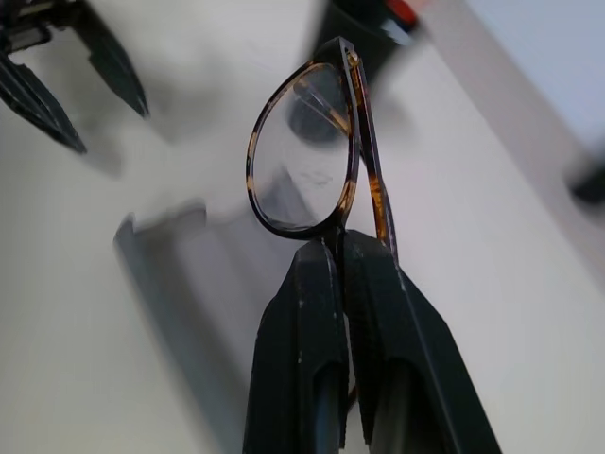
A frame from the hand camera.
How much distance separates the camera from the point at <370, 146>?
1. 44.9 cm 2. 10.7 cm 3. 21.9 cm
2. 10.7 cm
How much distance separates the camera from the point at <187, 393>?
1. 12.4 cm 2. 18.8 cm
2. 18.8 cm
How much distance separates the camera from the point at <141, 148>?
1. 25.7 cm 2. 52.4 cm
1. 25.7 cm
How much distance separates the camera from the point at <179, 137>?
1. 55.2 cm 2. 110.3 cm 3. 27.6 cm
3. 27.6 cm
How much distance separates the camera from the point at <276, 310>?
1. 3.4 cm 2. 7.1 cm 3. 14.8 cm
2. 7.1 cm
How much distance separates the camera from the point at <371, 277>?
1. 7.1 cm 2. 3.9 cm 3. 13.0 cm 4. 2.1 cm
1. 7.1 cm
